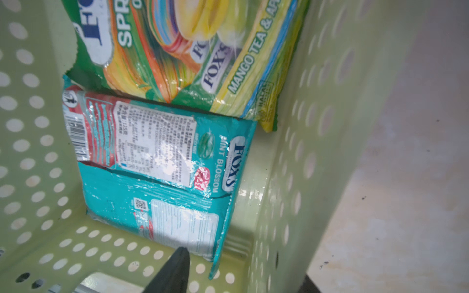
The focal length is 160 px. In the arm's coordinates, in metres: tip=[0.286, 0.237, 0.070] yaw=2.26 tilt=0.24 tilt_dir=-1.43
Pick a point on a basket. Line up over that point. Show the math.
Basket: at (57, 246)
Where the gripper would land: (245, 196)
Gap right in the picture ≈ -0.172 m
Gap up in the picture ≈ -0.048 m
Picture right, in the arm's axes = (cos(yaw), sin(yaw)) = (cos(2.26), sin(2.26)) = (-0.636, 0.772)
Picture up, in the arm's axes = (-sin(yaw), cos(yaw)) = (-0.772, -0.636)
Move = gap right × picture right + gap up × picture up = -0.172 × (-0.636, 0.772) + (-0.048) × (-0.772, -0.636) = (0.146, -0.102) m
Goal = tip + move = (0.286, 0.237) + (0.146, -0.102) = (0.432, 0.135) m
Distance to move = √(0.146² + (-0.102)²) = 0.178 m
Already lined up (within 0.02 m)? 0.178 ≥ 0.02, so no
